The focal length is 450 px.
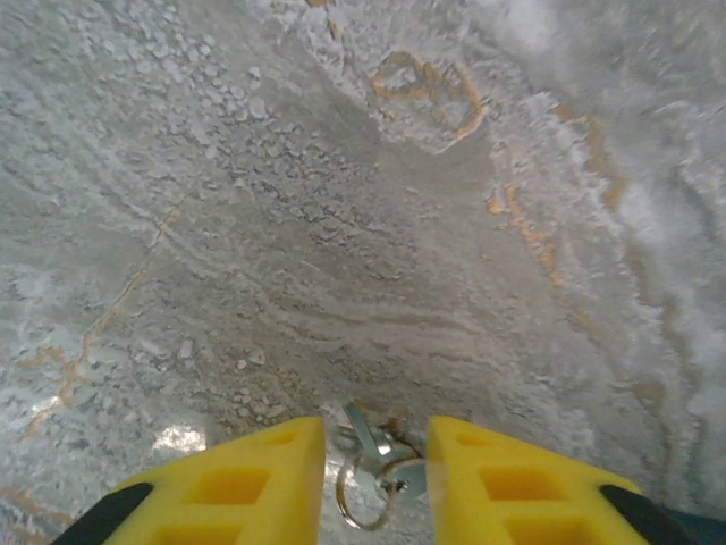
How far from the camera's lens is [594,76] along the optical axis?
8.9 centimetres

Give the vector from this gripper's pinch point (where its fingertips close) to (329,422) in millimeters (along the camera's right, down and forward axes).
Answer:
(-9, -1, 5)

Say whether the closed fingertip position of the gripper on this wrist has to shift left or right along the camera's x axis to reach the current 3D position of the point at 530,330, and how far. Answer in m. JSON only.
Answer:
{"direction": "right", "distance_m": 0.036}

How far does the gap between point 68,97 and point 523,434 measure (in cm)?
11.7

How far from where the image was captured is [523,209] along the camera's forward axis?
0.307ft

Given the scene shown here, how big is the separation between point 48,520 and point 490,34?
0.135 metres

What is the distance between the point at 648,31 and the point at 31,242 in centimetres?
12.6

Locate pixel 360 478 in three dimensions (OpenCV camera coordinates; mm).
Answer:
(0, 48, 103)

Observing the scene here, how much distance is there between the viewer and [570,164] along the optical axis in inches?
3.65

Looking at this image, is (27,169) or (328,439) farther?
(328,439)

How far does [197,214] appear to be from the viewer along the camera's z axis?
8.4 centimetres

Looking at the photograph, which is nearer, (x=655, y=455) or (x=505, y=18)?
(x=505, y=18)

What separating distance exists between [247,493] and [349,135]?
0.066 metres

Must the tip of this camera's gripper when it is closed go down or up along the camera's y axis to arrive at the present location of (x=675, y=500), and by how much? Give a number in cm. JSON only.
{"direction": "down", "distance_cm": 2.6}

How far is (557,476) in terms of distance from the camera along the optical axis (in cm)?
6.6

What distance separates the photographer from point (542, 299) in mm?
99

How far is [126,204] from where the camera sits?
82mm

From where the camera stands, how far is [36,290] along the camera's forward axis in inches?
3.28

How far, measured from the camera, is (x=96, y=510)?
5.8cm

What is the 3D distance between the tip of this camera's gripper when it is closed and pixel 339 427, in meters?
0.009

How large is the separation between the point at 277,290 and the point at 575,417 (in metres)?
0.078

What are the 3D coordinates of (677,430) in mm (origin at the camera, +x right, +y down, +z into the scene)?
(81, 41, 113)

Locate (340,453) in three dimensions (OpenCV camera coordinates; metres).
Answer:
(-0.004, 0.041, 0.100)

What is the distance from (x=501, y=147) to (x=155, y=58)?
0.219ft

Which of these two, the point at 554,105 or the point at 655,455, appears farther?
the point at 655,455
